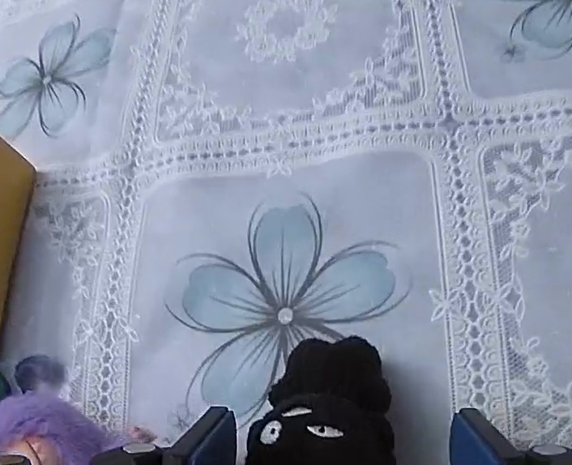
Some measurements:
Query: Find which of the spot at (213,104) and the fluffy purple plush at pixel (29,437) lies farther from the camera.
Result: The spot at (213,104).
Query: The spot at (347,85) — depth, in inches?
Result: About 9.0 in.
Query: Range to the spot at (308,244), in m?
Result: About 0.204 m.
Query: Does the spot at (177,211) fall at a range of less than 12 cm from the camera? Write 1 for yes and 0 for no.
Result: 0
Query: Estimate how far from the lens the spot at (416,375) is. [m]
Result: About 0.176 m.
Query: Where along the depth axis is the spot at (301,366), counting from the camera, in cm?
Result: About 16.2 cm.
